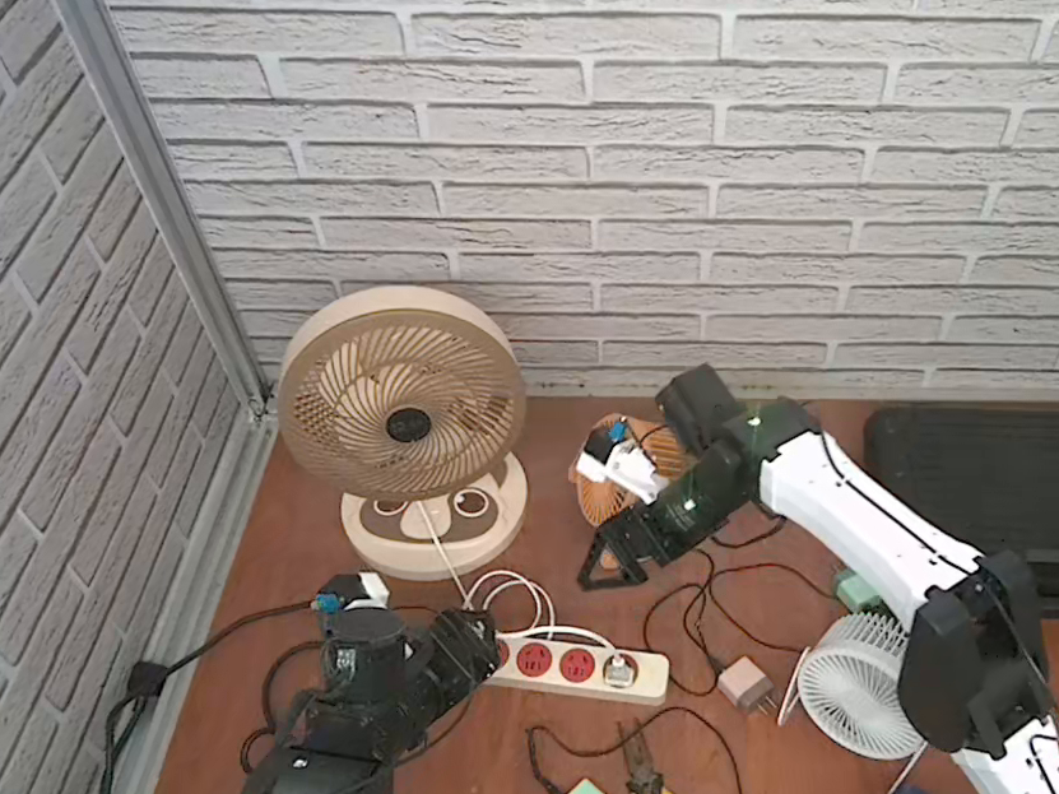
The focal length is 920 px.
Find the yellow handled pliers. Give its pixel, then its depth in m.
(644, 788), 0.885 m
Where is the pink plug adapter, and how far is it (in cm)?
(744, 683), 94.6 cm
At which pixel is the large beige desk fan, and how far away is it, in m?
(408, 403), 0.871 m
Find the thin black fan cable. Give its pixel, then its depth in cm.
(557, 793), 87.8 cm
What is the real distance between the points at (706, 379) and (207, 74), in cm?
60.1
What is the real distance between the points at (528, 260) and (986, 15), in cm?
55.0
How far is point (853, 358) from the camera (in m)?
1.23
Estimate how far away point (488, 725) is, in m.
0.93
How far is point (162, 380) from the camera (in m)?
1.04
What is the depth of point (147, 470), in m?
1.01
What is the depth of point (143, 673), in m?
0.99
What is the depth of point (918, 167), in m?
1.01
